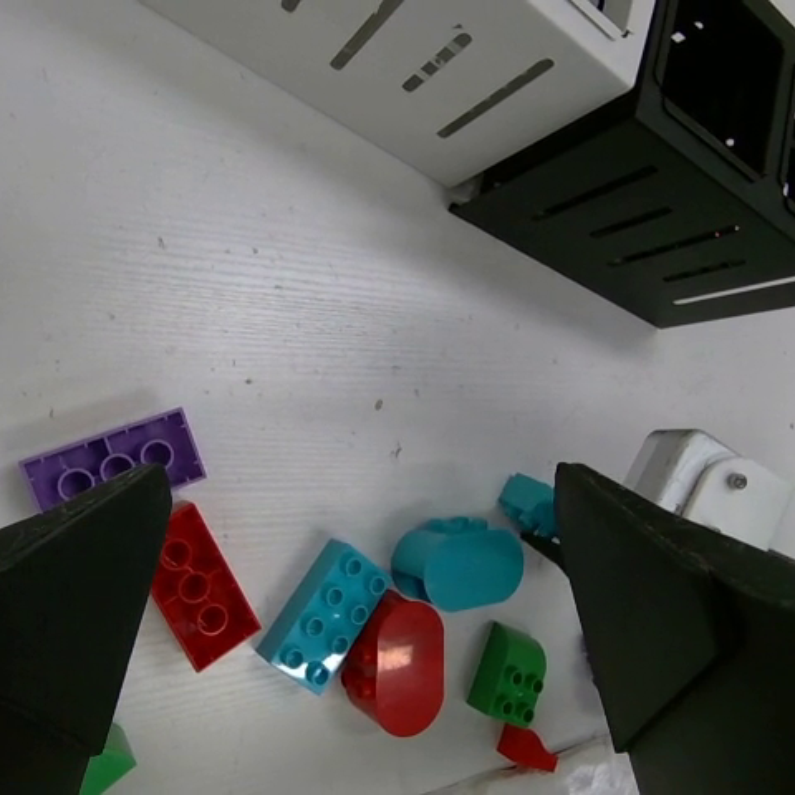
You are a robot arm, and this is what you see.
On the screen, which way vertically is the red lego near column 199, row 597 from the purple block near column 63, row 472? Up or down?
[A] up
[B] down
B

Looking at this image, is the purple block near column 63, row 472 placed to the right or the left of the red lego near column 199, row 597?
[A] left
[B] right
A

After the gripper moves 12 cm in its pointing direction, are the fingertips beyond the point level with the purple block near column 63, row 472?
[A] Yes
[B] No
A

